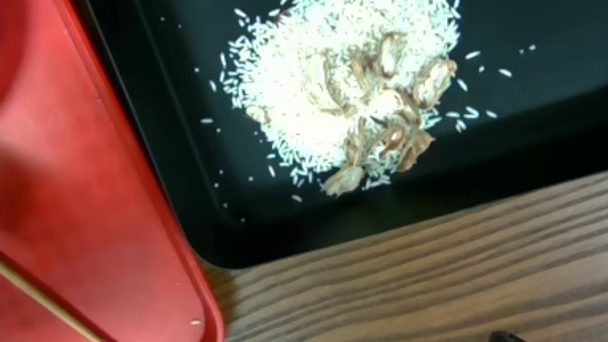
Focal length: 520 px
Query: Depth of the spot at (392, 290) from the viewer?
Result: 12.4 inches.
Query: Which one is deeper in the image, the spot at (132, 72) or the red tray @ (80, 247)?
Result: The red tray @ (80, 247).
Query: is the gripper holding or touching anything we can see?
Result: Nothing visible
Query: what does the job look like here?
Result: It looks like sorting or moving the brown pieces and white grains between trays.
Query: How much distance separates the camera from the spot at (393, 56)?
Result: 10.7 inches.
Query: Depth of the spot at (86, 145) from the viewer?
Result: 11.7 inches.
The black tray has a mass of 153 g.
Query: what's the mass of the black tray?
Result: The black tray's mass is 153 g.
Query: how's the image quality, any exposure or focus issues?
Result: Slightly soft, with blown-out highlights
